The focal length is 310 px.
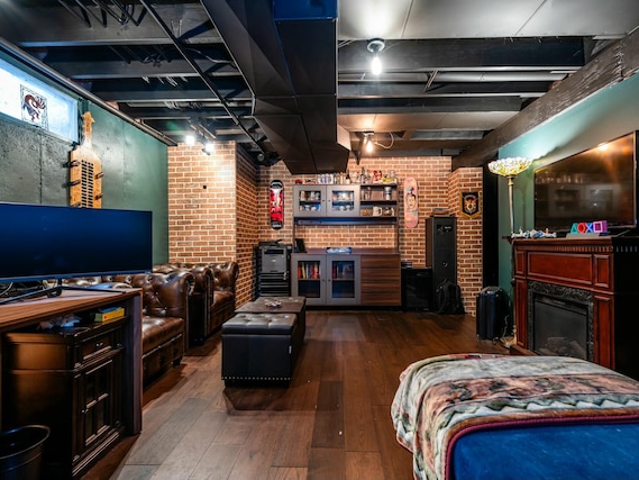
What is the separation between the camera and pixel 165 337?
283 centimetres

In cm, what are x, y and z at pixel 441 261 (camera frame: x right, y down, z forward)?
(210, 36, 519)

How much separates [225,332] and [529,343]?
2972mm

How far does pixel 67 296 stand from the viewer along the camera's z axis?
70.8 inches

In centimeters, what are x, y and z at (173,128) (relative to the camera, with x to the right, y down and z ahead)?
(-211, -161, 453)

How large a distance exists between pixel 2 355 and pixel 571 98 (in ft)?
15.0

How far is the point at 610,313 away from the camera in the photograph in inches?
80.4

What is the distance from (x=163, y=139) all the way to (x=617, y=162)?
534cm

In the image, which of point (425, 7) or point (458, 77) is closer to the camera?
point (425, 7)

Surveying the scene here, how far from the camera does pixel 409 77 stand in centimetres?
312

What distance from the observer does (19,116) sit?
263cm

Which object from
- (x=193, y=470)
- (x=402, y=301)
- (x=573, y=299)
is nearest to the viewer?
(x=193, y=470)

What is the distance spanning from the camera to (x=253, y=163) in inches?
231

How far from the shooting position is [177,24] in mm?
2378

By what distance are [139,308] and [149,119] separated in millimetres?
3300

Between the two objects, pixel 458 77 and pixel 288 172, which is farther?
pixel 288 172

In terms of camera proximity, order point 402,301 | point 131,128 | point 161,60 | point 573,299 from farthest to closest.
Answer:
1. point 402,301
2. point 131,128
3. point 161,60
4. point 573,299

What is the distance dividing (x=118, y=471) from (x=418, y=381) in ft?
5.35

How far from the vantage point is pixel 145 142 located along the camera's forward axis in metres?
4.42

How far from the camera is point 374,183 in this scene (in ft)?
18.2

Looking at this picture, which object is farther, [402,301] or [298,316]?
[402,301]

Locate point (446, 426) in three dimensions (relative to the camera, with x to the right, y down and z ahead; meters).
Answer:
(0.42, 0.62, 1.01)

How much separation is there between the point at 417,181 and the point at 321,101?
3457 mm
